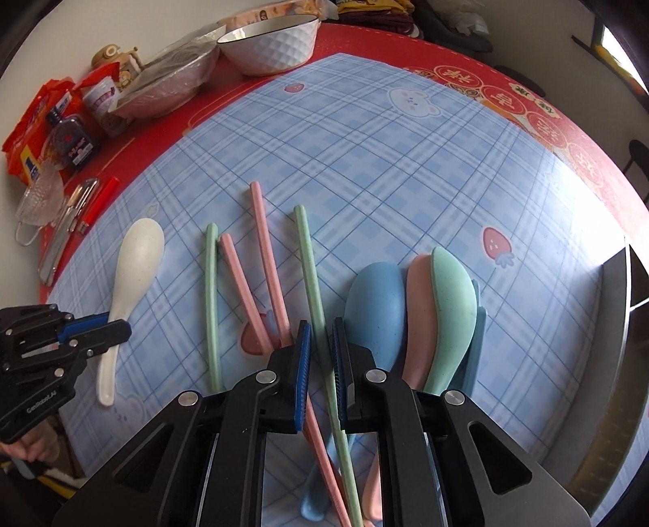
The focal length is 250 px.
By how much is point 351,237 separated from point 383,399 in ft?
0.337

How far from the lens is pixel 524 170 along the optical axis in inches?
6.22

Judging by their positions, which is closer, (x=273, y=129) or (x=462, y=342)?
(x=462, y=342)

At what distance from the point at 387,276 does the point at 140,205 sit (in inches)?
9.11

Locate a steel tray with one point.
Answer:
(617,324)

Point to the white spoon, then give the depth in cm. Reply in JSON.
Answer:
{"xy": [138, 260], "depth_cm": 13.7}

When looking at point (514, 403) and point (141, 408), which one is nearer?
point (514, 403)

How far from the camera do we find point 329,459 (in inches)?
3.97

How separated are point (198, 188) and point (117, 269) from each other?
0.314 ft

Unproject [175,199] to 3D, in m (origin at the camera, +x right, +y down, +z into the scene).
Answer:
(-0.127, -0.061, 0.188)

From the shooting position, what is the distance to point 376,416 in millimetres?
63

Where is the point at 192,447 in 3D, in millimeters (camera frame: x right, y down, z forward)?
(-34, 48, 48)

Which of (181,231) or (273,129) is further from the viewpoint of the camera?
(273,129)

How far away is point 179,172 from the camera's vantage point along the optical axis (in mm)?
202

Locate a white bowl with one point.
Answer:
(268, 45)

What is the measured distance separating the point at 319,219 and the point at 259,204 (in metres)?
0.042

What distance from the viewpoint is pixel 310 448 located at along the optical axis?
0.349ft

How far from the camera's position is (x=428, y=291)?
0.109 metres

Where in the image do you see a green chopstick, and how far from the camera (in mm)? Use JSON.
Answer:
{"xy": [310, 268], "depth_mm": 141}

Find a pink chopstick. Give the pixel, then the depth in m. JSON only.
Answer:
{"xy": [264, 243], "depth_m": 0.150}

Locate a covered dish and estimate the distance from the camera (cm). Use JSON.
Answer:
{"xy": [170, 85], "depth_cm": 21.1}

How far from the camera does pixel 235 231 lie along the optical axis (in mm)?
164

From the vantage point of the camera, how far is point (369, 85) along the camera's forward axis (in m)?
0.225
